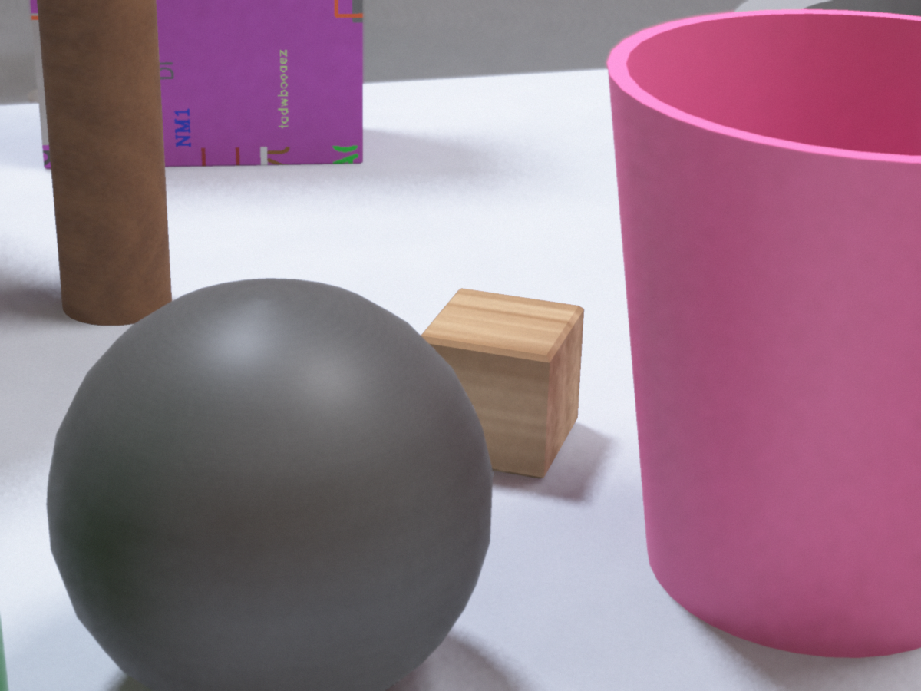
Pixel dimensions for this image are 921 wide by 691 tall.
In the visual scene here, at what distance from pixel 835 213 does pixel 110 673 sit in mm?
134

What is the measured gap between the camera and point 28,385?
364 mm

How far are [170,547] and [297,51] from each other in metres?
0.277

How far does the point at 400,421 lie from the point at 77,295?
177mm

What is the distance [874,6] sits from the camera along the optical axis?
498 mm

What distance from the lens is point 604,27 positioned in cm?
307.4

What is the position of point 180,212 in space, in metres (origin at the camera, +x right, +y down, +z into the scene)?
(-0.075, -0.036, 0.459)

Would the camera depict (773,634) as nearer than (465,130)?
Yes

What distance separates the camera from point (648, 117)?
253mm

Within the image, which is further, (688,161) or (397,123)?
(397,123)

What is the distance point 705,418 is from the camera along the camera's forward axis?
0.268 metres

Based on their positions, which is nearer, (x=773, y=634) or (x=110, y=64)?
(x=773, y=634)

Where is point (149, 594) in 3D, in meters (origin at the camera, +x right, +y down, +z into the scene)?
(-0.042, 0.034, 0.229)

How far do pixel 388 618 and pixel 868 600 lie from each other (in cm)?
8.5

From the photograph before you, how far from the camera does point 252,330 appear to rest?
0.236m

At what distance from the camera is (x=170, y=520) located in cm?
22.6

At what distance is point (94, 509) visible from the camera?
0.232 metres

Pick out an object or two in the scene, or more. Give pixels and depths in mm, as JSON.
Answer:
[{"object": "cube", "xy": [515, 371], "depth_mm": 323}]
